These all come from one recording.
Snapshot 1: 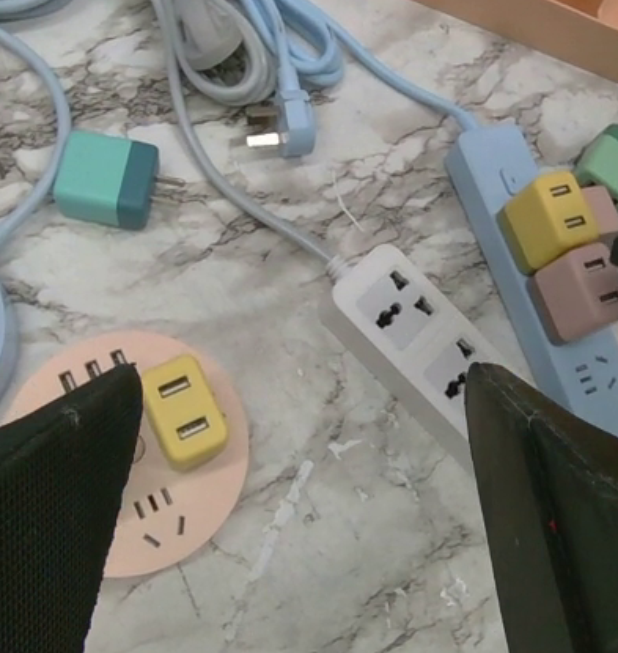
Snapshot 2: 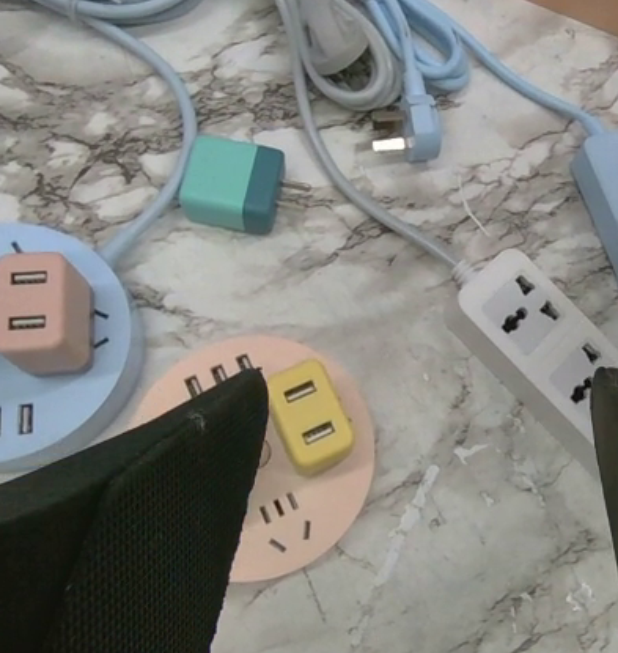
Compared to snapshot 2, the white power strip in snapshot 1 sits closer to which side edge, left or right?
Left.
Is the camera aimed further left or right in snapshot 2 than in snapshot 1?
Left.
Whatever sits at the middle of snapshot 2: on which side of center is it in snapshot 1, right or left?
Left.
